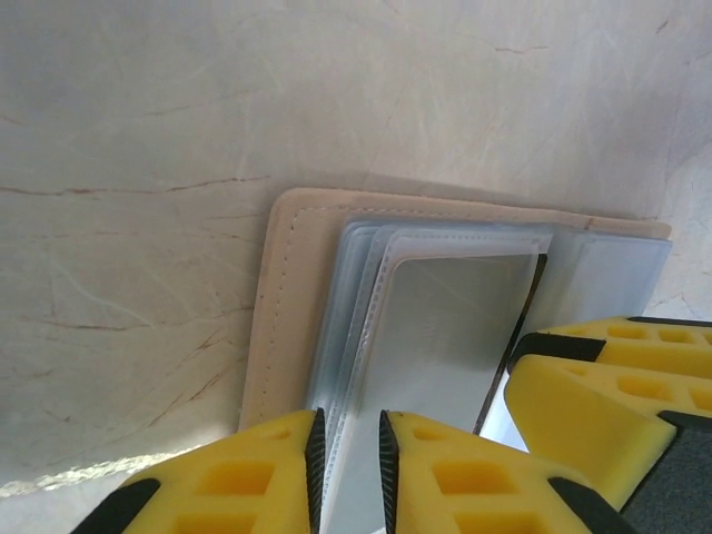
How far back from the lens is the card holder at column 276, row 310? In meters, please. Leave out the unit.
0.088
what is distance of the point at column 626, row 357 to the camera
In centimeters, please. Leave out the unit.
11.8
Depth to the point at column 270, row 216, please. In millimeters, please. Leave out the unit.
80
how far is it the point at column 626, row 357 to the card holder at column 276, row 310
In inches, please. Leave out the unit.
3.8
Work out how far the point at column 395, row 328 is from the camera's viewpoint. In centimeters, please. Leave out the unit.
10.7
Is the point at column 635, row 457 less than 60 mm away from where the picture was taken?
Nope
